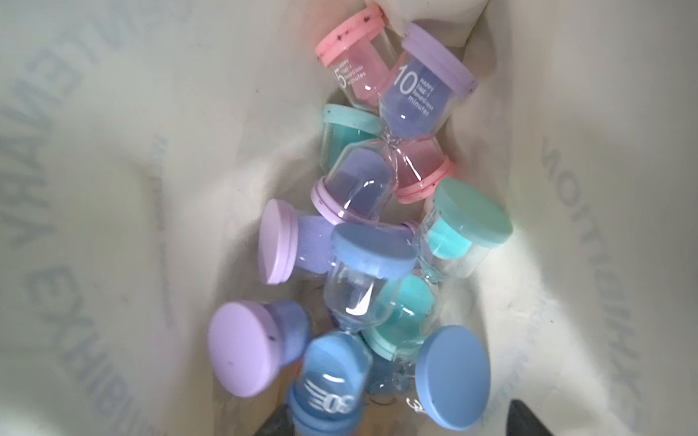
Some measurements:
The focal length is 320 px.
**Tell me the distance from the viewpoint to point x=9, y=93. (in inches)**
3 inches.

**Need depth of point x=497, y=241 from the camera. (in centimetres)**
Point x=497, y=241 sits about 14 centimetres away.

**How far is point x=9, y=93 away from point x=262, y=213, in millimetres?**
Looks like 110 millimetres.

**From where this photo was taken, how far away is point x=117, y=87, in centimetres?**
Depth: 11 centimetres.

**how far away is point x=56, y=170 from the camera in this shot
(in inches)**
4 inches.

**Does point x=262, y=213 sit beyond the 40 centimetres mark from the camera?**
no

